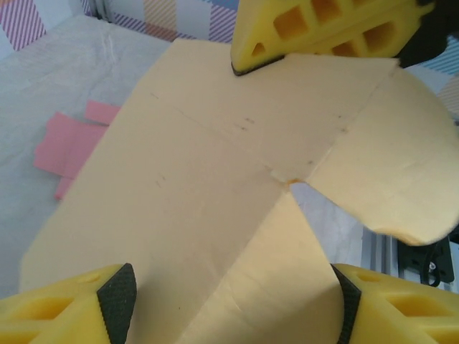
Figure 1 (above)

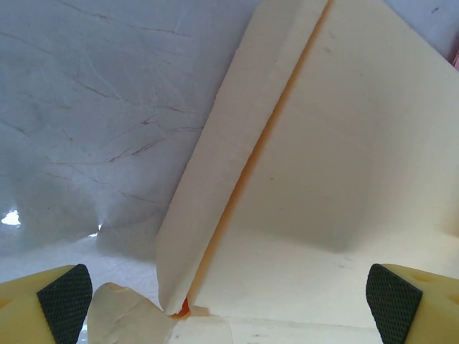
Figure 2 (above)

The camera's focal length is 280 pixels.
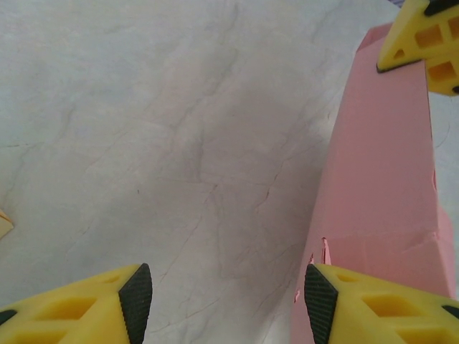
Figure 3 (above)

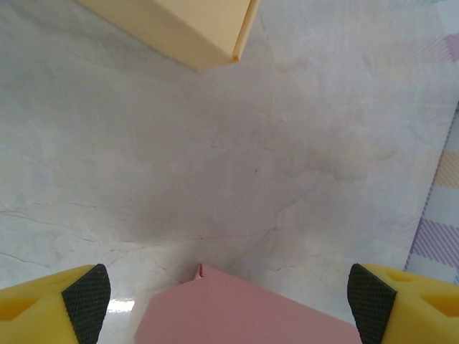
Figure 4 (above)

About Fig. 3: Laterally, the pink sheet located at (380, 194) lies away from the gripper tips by 5 cm right.
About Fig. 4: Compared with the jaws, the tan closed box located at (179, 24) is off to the left.
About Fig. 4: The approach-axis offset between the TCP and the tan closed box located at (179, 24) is 11 cm.
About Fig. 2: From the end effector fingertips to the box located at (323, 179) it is 5 cm.
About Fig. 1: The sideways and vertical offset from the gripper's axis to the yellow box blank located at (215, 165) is 0 cm left and 3 cm up.
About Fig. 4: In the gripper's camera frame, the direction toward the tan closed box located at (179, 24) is up.
